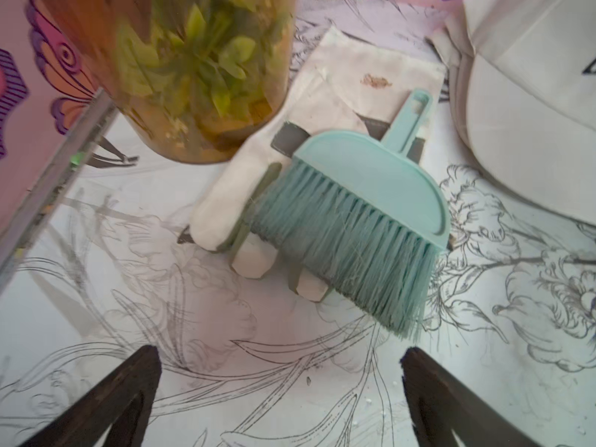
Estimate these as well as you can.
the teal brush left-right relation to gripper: right
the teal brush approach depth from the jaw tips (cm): 9.4
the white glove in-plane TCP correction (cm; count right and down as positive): 5.9, -8.7
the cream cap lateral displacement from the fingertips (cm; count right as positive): 20.9
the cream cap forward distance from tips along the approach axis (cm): 14.1
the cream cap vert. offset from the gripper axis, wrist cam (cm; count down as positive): -6.7
